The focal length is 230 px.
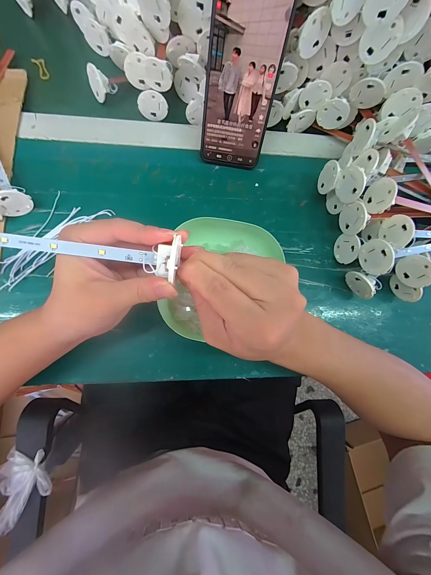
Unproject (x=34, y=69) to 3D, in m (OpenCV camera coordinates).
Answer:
(-0.248, -0.299, 0.317)

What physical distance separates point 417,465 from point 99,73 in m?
0.548

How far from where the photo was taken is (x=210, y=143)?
0.964 ft

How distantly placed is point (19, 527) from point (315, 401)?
0.517m

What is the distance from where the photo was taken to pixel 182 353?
27.4 cm

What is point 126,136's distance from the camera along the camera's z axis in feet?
1.014

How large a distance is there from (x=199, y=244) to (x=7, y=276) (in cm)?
22.4

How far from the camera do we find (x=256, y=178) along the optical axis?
317 mm

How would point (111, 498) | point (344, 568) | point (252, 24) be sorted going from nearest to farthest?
point (344, 568), point (252, 24), point (111, 498)

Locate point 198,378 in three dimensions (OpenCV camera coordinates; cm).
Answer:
(-2.0, 10.7, 27.2)

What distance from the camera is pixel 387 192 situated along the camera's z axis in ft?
0.850

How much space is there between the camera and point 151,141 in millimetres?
310

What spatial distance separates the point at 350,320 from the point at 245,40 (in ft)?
1.080

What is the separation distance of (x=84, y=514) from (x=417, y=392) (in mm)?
344

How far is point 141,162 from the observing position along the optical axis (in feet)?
1.000

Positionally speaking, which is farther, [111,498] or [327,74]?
[327,74]

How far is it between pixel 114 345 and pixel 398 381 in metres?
0.293

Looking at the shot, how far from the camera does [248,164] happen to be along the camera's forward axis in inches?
12.20

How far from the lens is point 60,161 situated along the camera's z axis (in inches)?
11.55

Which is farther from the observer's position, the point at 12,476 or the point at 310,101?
the point at 12,476

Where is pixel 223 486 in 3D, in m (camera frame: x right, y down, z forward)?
(0.010, 0.248, 0.288)

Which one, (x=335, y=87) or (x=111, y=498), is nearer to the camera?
(x=111, y=498)

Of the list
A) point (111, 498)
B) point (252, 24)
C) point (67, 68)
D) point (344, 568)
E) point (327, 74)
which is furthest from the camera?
point (67, 68)
